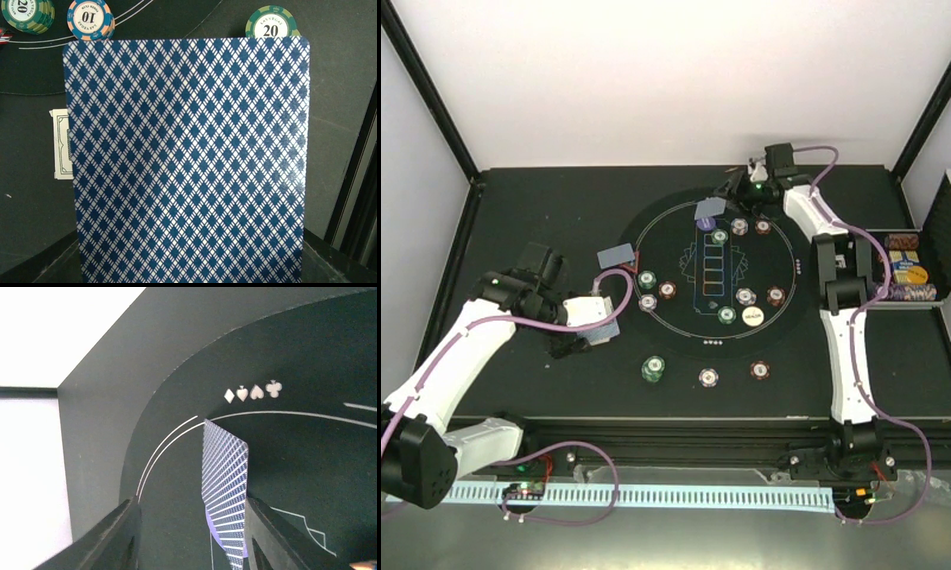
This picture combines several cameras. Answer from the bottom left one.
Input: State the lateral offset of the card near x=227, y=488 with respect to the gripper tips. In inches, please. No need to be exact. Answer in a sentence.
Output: The sideways correction needed to align the end effector with the card near x=227, y=488 is 1 in right.
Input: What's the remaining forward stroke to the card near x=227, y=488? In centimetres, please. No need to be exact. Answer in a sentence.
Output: The gripper's remaining advance to be level with the card near x=227, y=488 is 4 cm.
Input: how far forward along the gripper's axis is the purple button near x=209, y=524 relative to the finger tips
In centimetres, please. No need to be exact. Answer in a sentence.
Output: The fingertips would draw level with the purple button near x=209, y=524 after a forward move of 6 cm.
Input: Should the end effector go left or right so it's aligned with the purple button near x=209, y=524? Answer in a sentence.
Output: Measured against the claw, the purple button near x=209, y=524 lies right.
